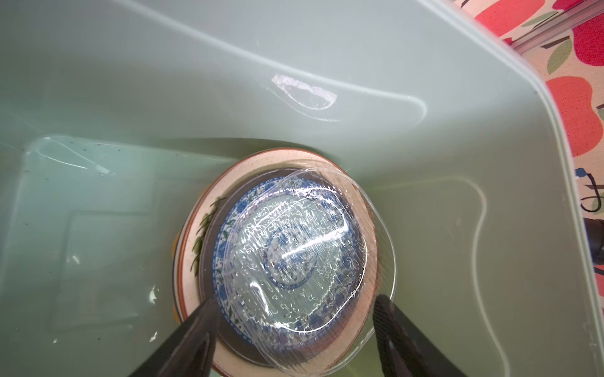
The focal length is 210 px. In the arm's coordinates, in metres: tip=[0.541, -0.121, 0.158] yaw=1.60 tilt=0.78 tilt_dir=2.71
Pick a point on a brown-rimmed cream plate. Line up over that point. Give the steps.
Brown-rimmed cream plate: at (213, 193)
Spot straight below the gripper: (250, 272)
Gap right in the image ≈ -0.034 m
Gap up in the image ≈ 0.058 m
Image right, in the arm's axes = (cos(yaw), sin(yaw)) = (cos(1.60), sin(1.60)) = (-0.029, 1.000)
Image up, in the arm's axes = (-sin(yaw), cos(yaw)) = (-1.000, -0.029)
Move = gap right × image right + gap up × image up = -0.034 × (-0.029, 1.000) + 0.058 × (-1.000, -0.029) = (-0.057, -0.036) m
Goal = tip + move = (0.541, -0.121) + (-0.057, -0.036) = (0.484, -0.157) m
Length of the move = √((-0.057)² + (-0.036)²) = 0.067 m
Lined up before moving (within 0.02 m)? 0.067 ≥ 0.02, so no
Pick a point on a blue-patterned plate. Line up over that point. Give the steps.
Blue-patterned plate: at (218, 257)
Spot straight below the gripper: (250, 272)
Gap right in the image ≈ -0.027 m
Gap up in the image ≈ 0.013 m
Image right, in the arm's axes = (cos(yaw), sin(yaw)) = (cos(1.60), sin(1.60)) = (-0.029, 1.000)
Image up, in the arm's axes = (-sin(yaw), cos(yaw)) = (-1.000, -0.029)
Move = gap right × image right + gap up × image up = -0.027 × (-0.029, 1.000) + 0.013 × (-1.000, -0.029) = (-0.012, -0.027) m
Goal = tip + move = (0.541, -0.121) + (-0.012, -0.027) = (0.529, -0.148) m
Length of the move = √((-0.012)² + (-0.027)²) = 0.030 m
Lined up before moving (within 0.02 m)? 0.030 ≥ 0.02, so no
